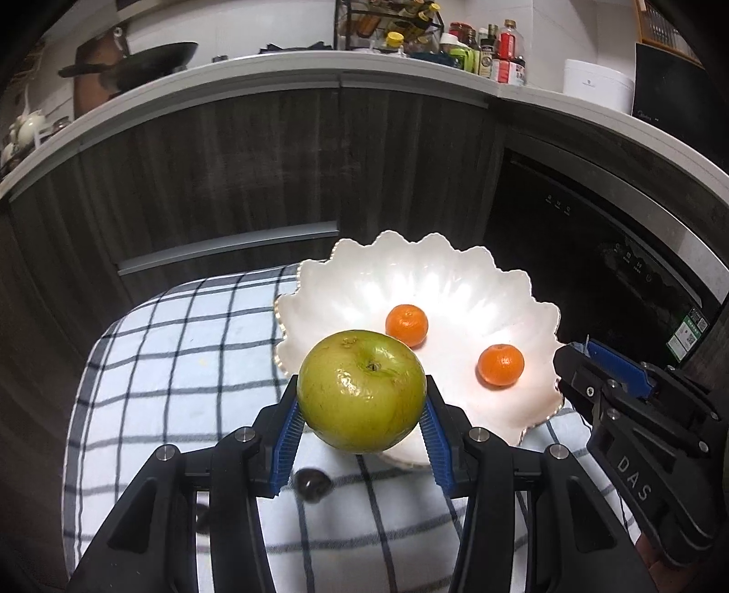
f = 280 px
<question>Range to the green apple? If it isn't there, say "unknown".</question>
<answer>Roughly 83 mm.</answer>
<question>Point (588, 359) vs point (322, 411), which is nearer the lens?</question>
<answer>Should be point (322, 411).</answer>
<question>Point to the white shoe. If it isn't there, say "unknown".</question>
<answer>unknown</answer>
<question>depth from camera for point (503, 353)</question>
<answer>Looks like 239 mm.</answer>
